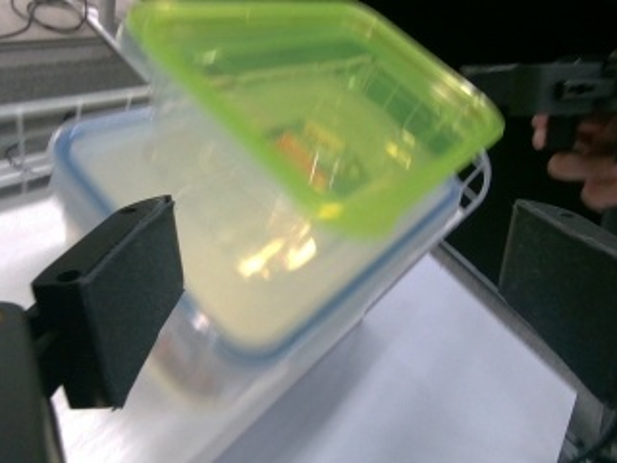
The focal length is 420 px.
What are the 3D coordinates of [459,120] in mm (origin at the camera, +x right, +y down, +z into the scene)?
(91, -66, 249)

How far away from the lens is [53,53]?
1.584 meters

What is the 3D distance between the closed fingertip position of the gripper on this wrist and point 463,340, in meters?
0.521

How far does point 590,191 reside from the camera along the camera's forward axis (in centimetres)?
25.5

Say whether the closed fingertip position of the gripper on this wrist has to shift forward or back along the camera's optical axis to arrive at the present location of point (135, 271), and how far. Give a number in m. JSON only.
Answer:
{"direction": "back", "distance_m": 0.025}

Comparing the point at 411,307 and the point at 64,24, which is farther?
the point at 64,24

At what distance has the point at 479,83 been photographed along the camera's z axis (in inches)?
9.74

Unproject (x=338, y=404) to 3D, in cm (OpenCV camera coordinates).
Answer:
(3.1, 17.9, 43.3)

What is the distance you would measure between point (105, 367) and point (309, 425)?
1.225 ft

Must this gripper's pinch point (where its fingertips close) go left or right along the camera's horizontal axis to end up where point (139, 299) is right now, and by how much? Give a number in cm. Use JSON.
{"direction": "left", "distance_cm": 4.0}

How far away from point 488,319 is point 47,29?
6.236 ft

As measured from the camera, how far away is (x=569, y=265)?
0.081 m

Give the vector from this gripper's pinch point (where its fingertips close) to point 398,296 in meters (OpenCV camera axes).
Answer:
(0.116, 0.092, 0.459)

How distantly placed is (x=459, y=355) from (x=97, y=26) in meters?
1.916

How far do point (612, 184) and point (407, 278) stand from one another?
368 mm

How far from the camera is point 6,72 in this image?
1.427 meters

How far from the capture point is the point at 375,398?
45.4cm

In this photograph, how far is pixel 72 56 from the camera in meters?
1.617

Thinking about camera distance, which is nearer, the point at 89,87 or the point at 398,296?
the point at 398,296

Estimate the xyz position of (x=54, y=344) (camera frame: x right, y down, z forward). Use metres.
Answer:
(-0.041, 0.018, 0.068)

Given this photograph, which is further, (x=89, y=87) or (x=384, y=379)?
(x=89, y=87)

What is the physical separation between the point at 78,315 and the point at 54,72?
180.0 cm

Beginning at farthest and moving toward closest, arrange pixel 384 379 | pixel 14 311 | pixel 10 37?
1. pixel 10 37
2. pixel 384 379
3. pixel 14 311

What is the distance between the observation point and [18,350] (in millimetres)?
59

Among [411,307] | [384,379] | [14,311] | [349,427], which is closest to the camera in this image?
[14,311]

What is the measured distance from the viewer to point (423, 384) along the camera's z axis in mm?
490

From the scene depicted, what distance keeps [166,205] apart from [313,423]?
1.220 ft
